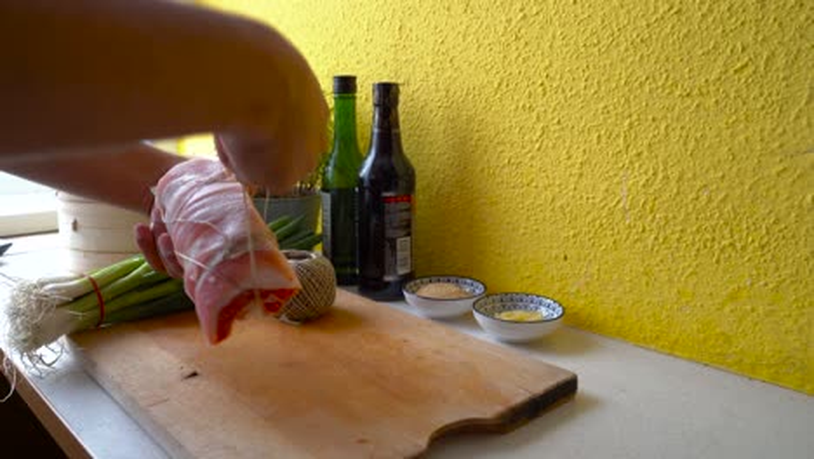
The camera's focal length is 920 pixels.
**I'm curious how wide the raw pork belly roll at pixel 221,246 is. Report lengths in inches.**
A gripper closing on the raw pork belly roll at pixel 221,246 needs an opening of about 3.3 inches.

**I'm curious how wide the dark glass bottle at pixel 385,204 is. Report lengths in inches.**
A gripper closing on the dark glass bottle at pixel 385,204 needs an opening of about 2.6 inches.

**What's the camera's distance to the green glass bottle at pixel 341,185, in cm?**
In camera coordinates, the green glass bottle at pixel 341,185 has a depth of 120.8 centimeters.

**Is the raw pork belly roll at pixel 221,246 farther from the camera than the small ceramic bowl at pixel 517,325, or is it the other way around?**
Looking at the raw pork belly roll at pixel 221,246 and the small ceramic bowl at pixel 517,325, the one further back is the small ceramic bowl.

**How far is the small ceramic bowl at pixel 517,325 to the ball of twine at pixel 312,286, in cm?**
The ball of twine at pixel 312,286 lies at a distance from the small ceramic bowl at pixel 517,325 of about 23.0 centimeters.

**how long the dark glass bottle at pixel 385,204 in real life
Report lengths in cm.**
The longest side of the dark glass bottle at pixel 385,204 is approximately 26.0 centimeters.

